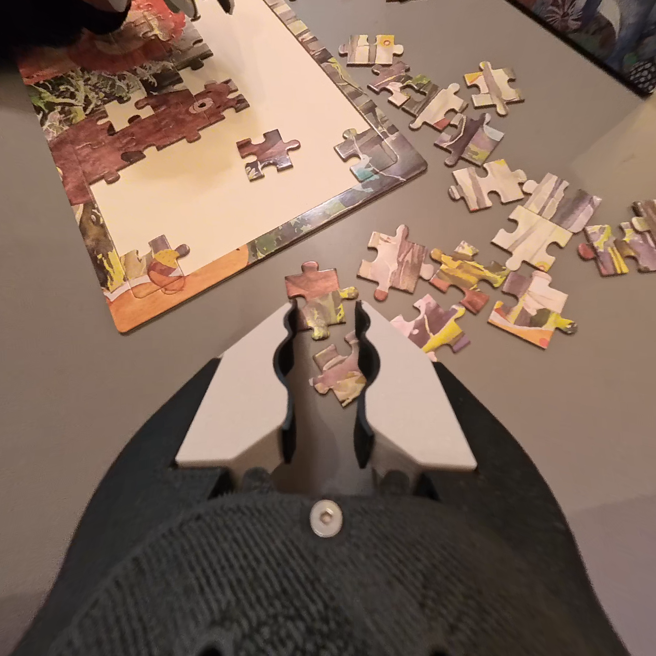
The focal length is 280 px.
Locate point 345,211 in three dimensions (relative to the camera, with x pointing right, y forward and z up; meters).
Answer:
(0.011, 0.172, 0.073)

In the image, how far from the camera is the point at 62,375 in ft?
0.505

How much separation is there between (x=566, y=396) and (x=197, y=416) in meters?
0.166

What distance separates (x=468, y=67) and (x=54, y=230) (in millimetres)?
309

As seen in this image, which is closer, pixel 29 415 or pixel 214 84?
pixel 29 415

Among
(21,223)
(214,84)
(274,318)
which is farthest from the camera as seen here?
(214,84)

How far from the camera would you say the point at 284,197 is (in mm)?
178

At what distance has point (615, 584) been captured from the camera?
116 millimetres

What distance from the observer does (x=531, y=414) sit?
0.445ft

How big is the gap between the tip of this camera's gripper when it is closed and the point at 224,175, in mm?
118

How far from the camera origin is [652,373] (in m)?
0.137

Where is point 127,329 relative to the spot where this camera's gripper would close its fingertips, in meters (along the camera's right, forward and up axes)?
(-0.115, 0.006, -0.015)

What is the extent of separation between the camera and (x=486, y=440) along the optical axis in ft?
0.222

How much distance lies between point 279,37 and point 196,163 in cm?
13.2

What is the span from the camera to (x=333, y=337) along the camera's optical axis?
0.152 metres

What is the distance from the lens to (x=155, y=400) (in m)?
0.147

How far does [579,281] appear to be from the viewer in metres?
0.153

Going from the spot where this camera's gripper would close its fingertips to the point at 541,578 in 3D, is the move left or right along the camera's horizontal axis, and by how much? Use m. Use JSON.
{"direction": "right", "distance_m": 0.035}

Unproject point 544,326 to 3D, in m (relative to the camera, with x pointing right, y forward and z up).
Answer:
(0.115, 0.146, 0.001)

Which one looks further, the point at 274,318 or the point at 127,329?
the point at 127,329

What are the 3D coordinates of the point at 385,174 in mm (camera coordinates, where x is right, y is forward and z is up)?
(37, 178, 99)

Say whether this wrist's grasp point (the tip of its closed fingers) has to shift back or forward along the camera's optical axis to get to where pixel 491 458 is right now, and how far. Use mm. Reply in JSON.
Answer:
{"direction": "back", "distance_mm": 89}

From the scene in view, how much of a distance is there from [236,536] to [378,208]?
0.572 ft

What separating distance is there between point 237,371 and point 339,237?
0.112 meters

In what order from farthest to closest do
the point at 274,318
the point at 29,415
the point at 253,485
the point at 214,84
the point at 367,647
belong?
the point at 214,84, the point at 29,415, the point at 274,318, the point at 253,485, the point at 367,647

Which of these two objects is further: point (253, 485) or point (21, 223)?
point (21, 223)

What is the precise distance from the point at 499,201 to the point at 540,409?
12.3 cm
